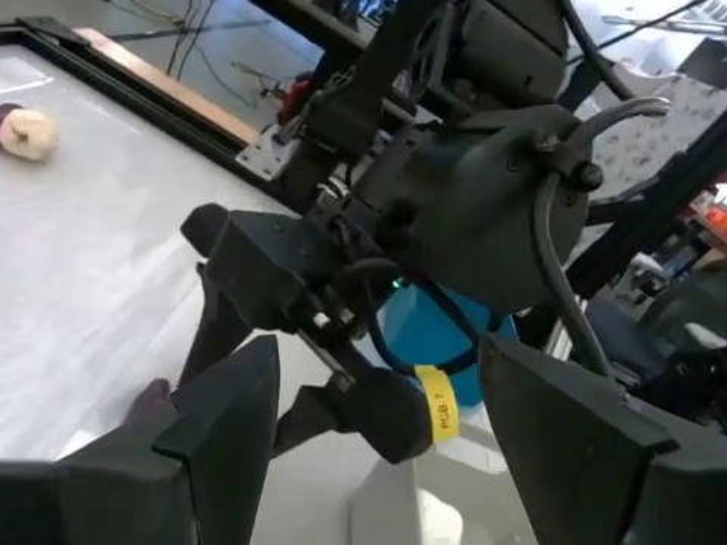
(1) Distance, point (318,282) to point (620,454) (centimetres)?
Solution: 16.0 centimeters
(2) How much distance separates the camera from point (88,214) (centimetres)?
Solution: 39.3 centimeters
(3) camera to point (223,421) distance pls
(in centimetres)
Solution: 6.8 centimeters
(4) Can you estimate how far point (88,214) is from point (215,29) (centimetres)?
Solution: 365.2 centimeters
(5) what is distance of point (415,179) to the camera
(in centimetres)
Solution: 21.4 centimeters
